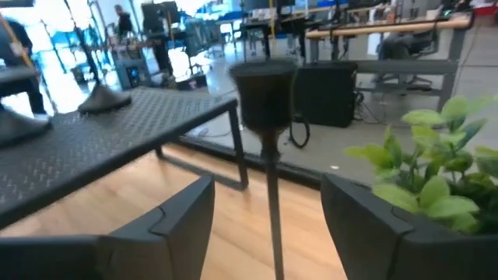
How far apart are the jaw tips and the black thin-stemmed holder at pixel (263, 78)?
about 4.5 centimeters
